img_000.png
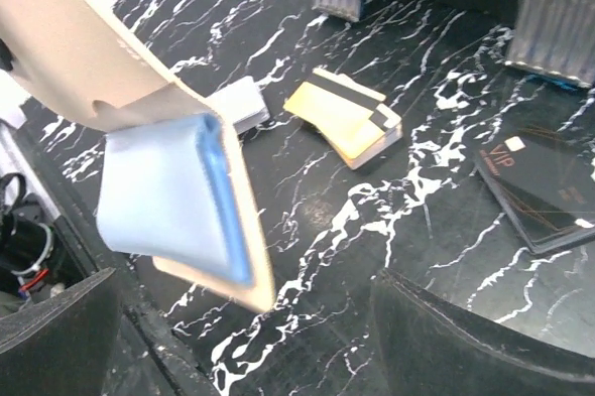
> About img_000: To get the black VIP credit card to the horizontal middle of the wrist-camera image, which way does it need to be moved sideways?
left
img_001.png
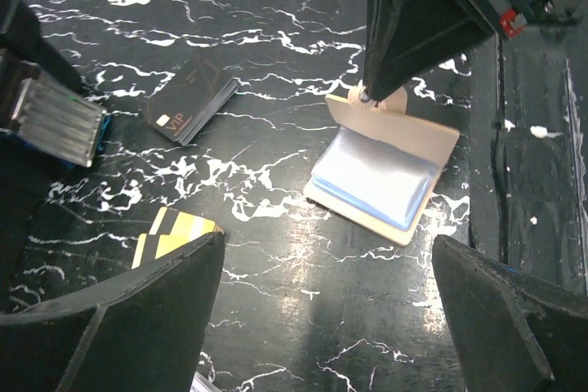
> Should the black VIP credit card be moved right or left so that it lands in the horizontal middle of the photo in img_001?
right
